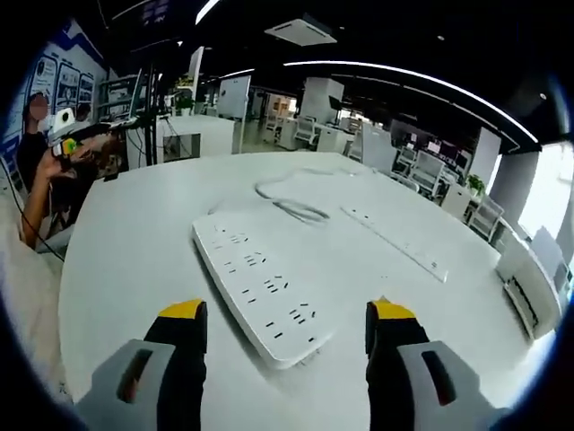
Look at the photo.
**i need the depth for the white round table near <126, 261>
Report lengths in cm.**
I'd say 18.7 cm.

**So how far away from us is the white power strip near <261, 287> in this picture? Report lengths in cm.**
Roughly 17.3 cm.

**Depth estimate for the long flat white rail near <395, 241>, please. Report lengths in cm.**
Depth: 35.5 cm.

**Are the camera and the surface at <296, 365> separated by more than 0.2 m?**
no

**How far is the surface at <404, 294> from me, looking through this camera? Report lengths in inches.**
The surface at <404, 294> sits about 9.2 in away.

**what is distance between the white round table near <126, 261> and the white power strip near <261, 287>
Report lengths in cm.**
My estimate is 20.0 cm.

